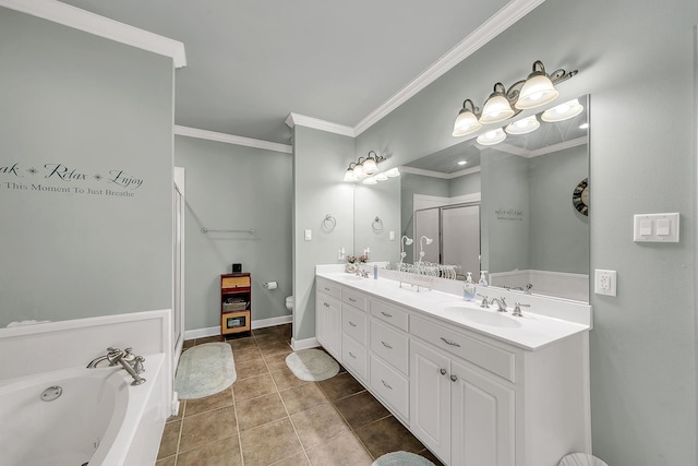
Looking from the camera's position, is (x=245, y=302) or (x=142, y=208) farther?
(x=245, y=302)

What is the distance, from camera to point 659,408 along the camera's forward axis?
42.3 inches

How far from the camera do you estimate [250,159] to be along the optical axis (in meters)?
3.68

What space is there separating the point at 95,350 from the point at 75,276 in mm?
490

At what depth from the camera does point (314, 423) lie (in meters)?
1.79

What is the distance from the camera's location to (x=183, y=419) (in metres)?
1.84

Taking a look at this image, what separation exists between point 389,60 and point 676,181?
1.86 metres

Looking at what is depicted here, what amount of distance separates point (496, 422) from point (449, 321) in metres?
0.44

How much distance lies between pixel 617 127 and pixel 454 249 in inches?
44.7

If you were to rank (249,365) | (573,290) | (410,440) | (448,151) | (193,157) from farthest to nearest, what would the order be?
1. (193,157)
2. (249,365)
3. (448,151)
4. (410,440)
5. (573,290)

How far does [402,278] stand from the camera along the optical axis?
2498 mm

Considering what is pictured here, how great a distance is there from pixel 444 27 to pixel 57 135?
8.47ft

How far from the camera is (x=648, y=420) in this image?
1104 mm

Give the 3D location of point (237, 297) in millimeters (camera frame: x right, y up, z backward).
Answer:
(-1494, -860, -3434)

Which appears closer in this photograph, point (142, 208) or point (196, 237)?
point (142, 208)

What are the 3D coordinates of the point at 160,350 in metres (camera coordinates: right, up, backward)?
(-1.32, -0.83, -1.81)

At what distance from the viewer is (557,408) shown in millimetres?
1135

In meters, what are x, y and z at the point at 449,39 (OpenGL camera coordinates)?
(0.72, 1.39, -1.85)

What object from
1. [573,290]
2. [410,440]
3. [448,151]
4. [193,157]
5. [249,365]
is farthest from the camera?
[193,157]

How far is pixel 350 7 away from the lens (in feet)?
5.20

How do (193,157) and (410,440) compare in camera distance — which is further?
(193,157)

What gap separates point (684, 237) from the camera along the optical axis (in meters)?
1.03

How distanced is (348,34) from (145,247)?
81.2 inches
